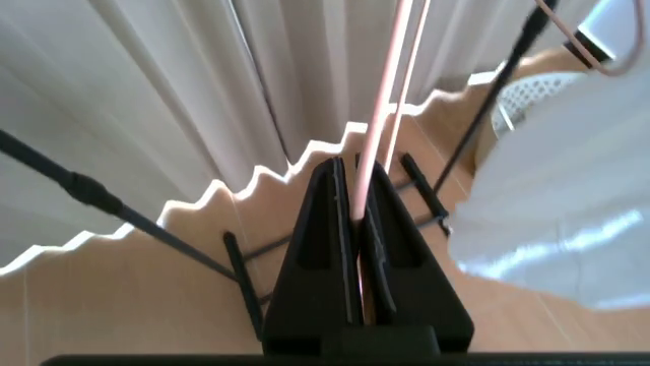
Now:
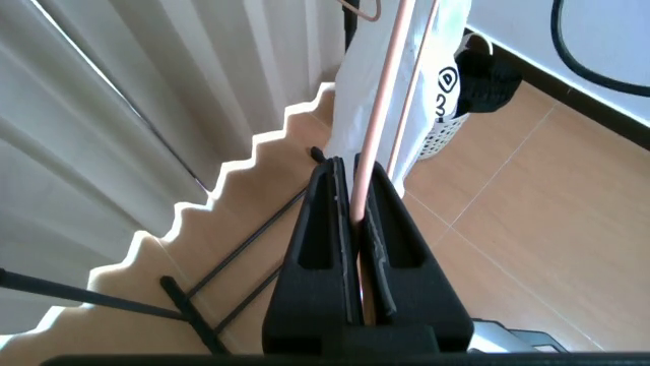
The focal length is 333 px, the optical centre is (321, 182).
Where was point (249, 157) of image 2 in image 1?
[338, 142]
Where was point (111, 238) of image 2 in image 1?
[193, 181]
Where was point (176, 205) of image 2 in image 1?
[256, 167]
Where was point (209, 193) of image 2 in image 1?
[290, 166]
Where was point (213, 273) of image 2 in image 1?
[272, 245]
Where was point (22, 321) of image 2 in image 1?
[101, 225]
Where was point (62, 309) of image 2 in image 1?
[133, 228]
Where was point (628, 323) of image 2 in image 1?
out of view
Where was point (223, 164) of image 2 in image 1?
[311, 141]
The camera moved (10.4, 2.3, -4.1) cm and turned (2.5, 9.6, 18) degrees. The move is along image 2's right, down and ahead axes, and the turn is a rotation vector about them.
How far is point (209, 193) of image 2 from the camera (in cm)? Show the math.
Match in image 1: (290, 166)
Lens distortion: small
Corrected for the turn = (290, 166) rotated by (-2.5, -9.6, -18) degrees = (232, 200)
Disparity in x = 232 − 209 = 23 px
Pixels from centre = 232 − 321 = -89 px
Depth = (focal length × move right − pixels from centre × move ahead) ÷ disparity = (333 × 10.4 − (-89) × (-4.1)) ÷ 23 = (3463.2 − 364.9) ÷ 23 = 3098.3 ÷ 23 = 134.7 cm
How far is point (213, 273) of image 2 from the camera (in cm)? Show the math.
Match in image 1: (272, 245)
Lens distortion: small
Corrected for the turn = (272, 245) rotated by (-2.5, -9.6, -18) degrees = (239, 284)
Disparity in x = 239 − 213 = 26 px
Pixels from centre = 239 − 321 = -82 px
Depth = (focal length × move right − pixels from centre × move ahead) ÷ disparity = (333 × 10.4 − (-82) × (-4.1)) ÷ 26 = (3463.2 − 336.2) ÷ 26 = 3127 ÷ 26 = 120.3 cm
